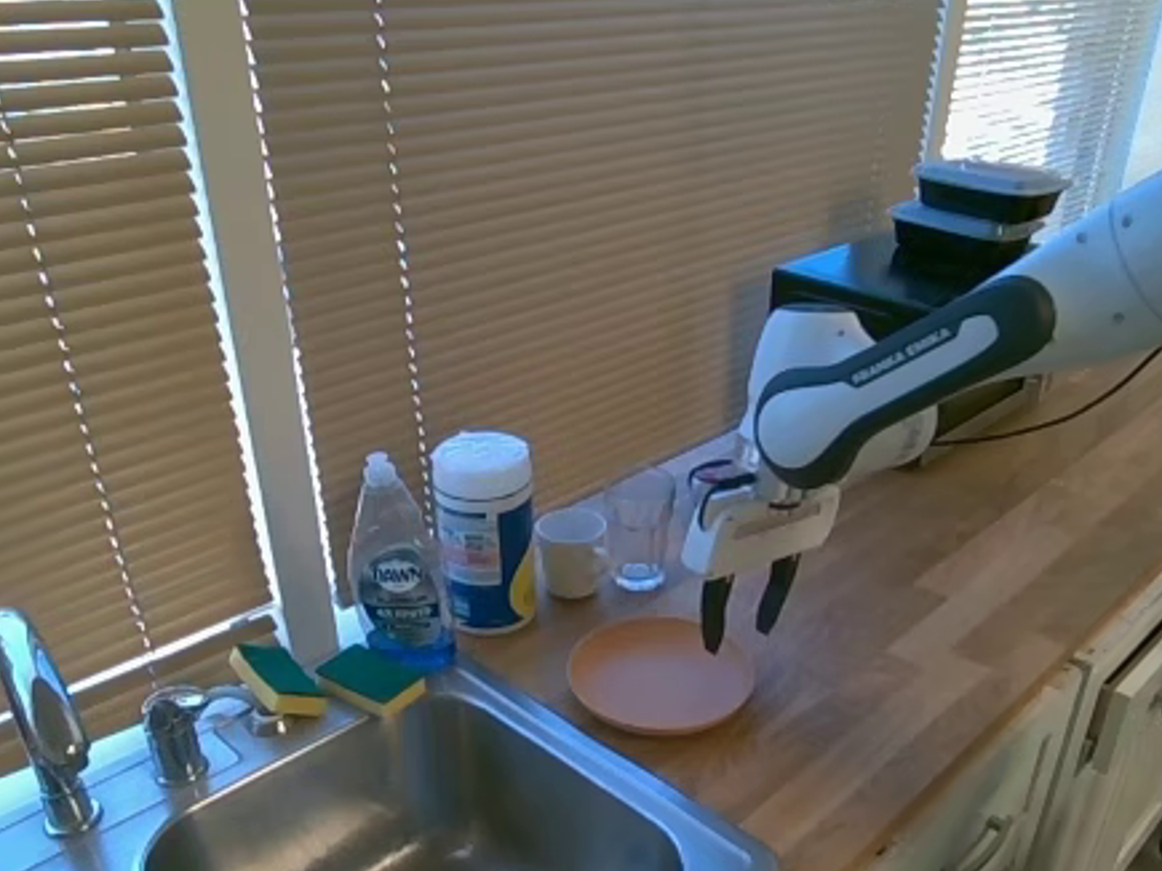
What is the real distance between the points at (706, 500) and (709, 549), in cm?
4.6
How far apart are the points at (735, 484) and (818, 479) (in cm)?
13.7
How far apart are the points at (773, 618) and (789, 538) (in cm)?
10.1
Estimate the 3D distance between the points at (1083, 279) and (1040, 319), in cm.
3.7
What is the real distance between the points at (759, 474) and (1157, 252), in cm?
38.9
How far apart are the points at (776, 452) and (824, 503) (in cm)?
23.8
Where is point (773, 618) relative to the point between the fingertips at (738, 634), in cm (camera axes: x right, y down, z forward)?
3.9, -1.6, 1.2
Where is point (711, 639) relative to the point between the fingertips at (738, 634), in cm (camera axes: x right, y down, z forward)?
-3.3, 0.3, -3.8
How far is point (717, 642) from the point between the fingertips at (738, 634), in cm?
5.1
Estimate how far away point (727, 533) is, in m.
1.01
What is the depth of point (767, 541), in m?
1.06
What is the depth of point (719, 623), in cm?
107.3
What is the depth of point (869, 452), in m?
0.89
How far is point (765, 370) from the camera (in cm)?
98.1
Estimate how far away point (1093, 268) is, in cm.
73.5
